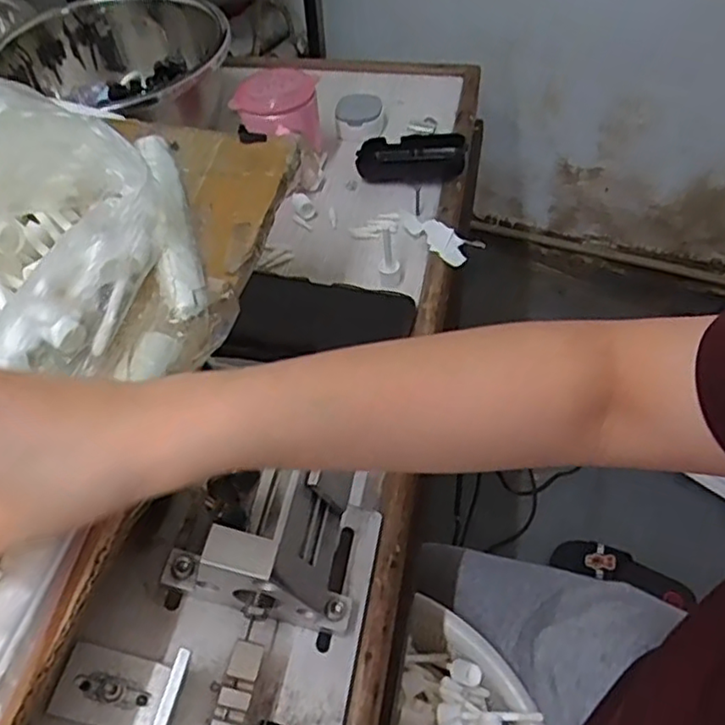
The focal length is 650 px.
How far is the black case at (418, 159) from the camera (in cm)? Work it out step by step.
Endpoints: (355, 161), (465, 157)
Real size ≈ 11.6 cm
Size in pixels = √((465 − 355)² + (161 − 157)²) = 110 px
Distance from the camera = focal length × real size / size in pixels = 650 × 11.6 / 110 = 68.5 cm
